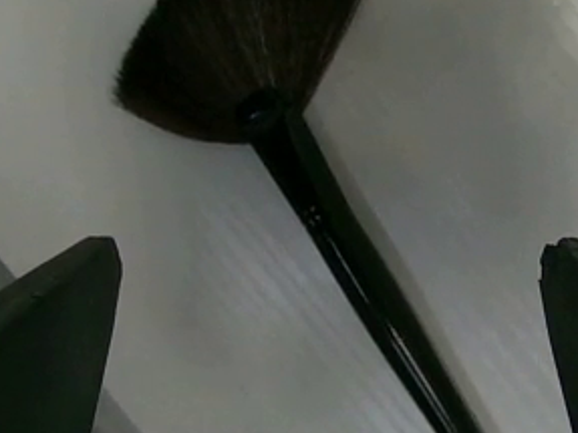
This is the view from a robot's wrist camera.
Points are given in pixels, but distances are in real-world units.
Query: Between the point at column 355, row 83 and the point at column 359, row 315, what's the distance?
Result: approx 66 millimetres
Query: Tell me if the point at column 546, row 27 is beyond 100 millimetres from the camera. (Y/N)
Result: Y
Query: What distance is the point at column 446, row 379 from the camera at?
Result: The camera is 229 millimetres from the point at column 446, row 379.
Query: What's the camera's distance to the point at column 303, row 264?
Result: I'd say 236 millimetres.
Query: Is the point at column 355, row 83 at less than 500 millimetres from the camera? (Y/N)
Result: Y
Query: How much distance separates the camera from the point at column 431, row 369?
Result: Around 227 millimetres.
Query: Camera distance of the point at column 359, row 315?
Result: About 228 millimetres from the camera.
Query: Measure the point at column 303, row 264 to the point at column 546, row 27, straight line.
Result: The distance is about 96 millimetres.
